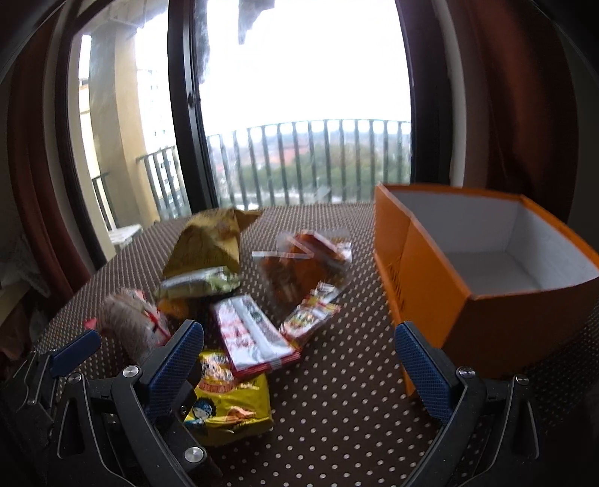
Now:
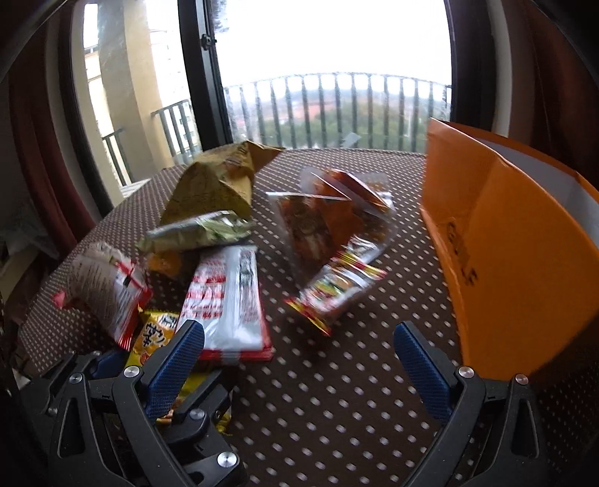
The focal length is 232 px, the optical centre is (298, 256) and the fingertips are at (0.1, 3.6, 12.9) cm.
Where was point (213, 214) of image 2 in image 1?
[213, 270]
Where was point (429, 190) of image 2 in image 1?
[378, 240]
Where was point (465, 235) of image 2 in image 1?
[398, 276]
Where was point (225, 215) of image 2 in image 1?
[222, 271]
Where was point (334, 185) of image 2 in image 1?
[302, 245]
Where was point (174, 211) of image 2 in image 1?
[175, 266]
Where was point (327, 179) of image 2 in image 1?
[297, 240]
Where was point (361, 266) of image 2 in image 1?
[323, 304]
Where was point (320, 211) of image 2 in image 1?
[292, 267]
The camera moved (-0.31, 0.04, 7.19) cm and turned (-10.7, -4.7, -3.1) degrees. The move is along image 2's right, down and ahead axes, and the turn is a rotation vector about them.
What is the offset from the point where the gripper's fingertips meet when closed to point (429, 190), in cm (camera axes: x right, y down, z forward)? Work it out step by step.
Match in image 1: (378, 240)
Lens distortion: too large to triangulate
Depth by eye ≈ 20.1 cm
Right of the camera ≈ 13.3 cm
Down from the camera ≈ -6.7 cm
Offset = (right, down, depth) − fingertips = (13.3, -6.7, 20.1) − (0.1, 3.6, 12.9) = (13.2, -10.3, 7.2) cm
Would closing now pinch that exact spot? no
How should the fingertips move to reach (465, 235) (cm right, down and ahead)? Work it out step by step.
Match in image 1: (398, 276)
Lens distortion: too large to triangulate
Depth by eye ≈ 12.8 cm
Right of the camera ≈ 11.5 cm
Down from the camera ≈ -1.4 cm
Offset = (right, down, depth) − fingertips = (11.5, -1.4, 12.8) − (0.1, 3.6, 12.9) = (11.4, -5.0, -0.1) cm
Would closing now pinch that exact spot? no
